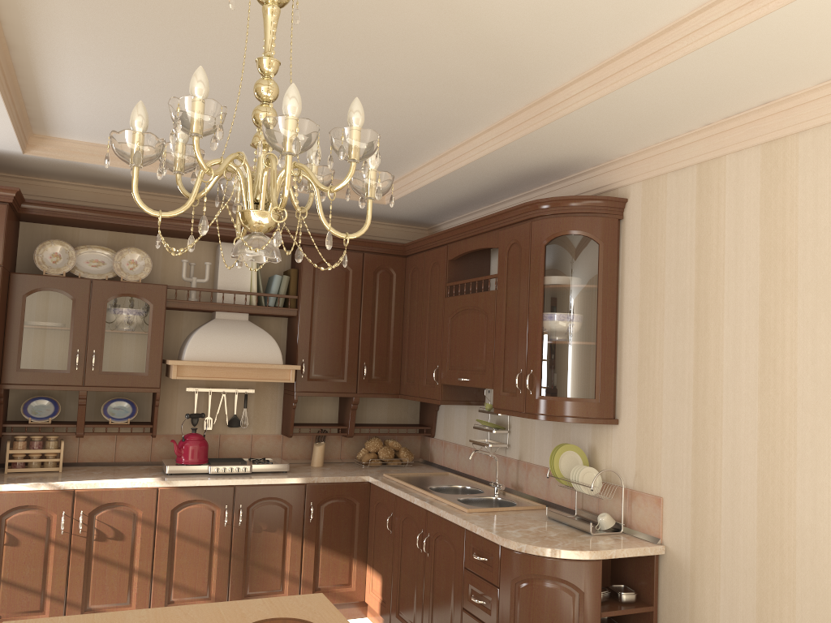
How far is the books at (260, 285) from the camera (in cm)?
459.2
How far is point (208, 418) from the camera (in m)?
4.511
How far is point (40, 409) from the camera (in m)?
4.010
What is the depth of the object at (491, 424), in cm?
408.8
